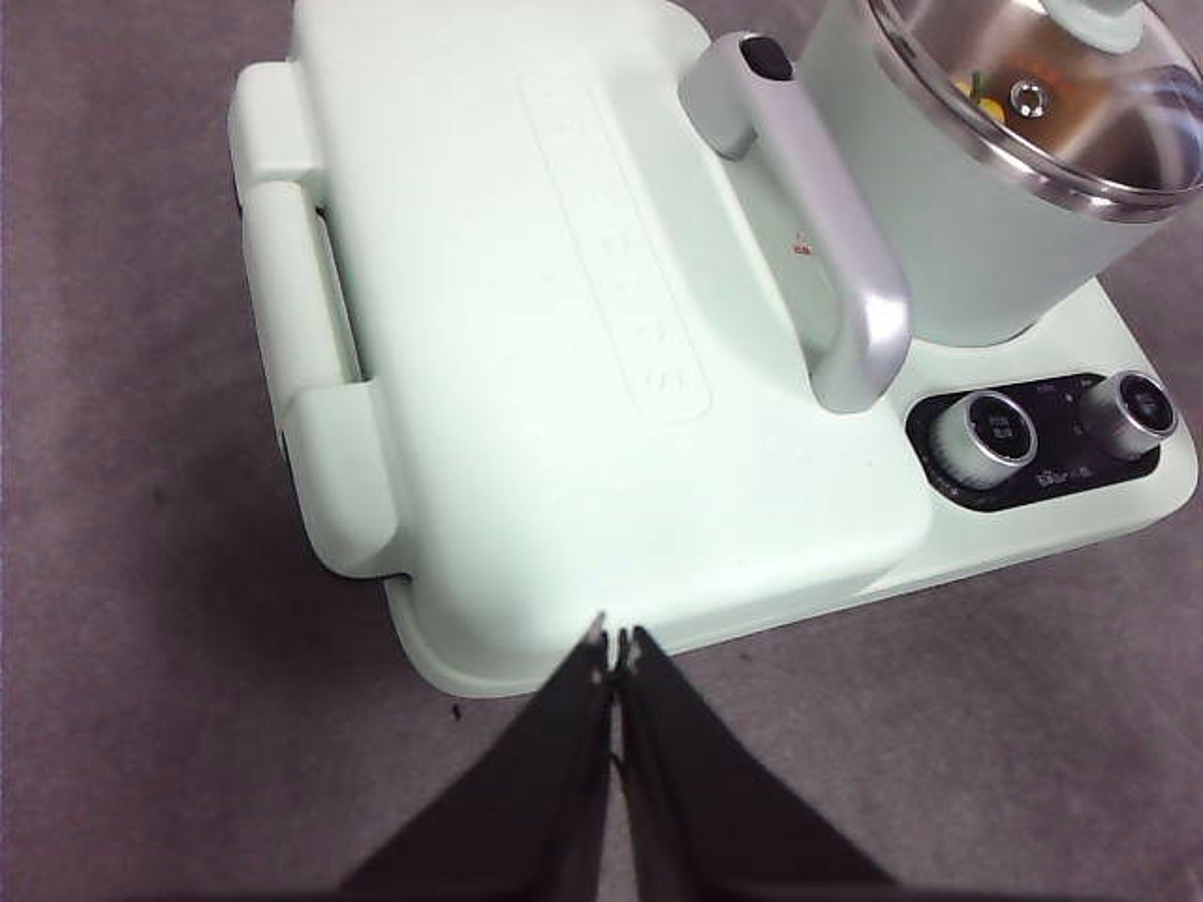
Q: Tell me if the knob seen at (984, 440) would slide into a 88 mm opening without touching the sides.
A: Yes
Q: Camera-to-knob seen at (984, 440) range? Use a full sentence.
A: The knob seen at (984, 440) is at a depth of 312 mm.
